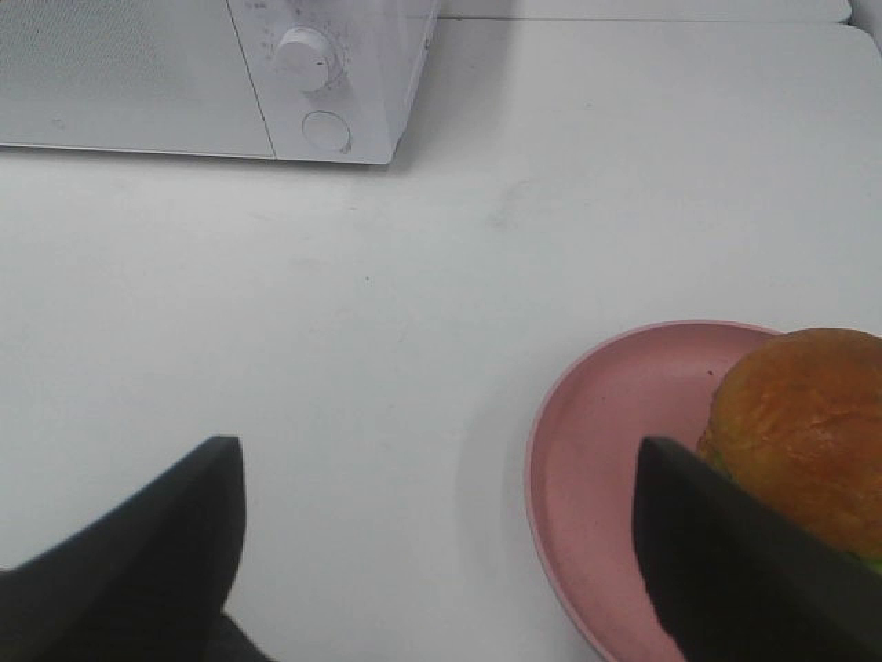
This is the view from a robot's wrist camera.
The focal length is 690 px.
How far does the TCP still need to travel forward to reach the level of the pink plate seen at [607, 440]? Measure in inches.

~8.5 in

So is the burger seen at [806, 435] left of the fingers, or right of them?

right

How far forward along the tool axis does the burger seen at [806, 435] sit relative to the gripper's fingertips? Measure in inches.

~5.3 in

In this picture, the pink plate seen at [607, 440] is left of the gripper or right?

right

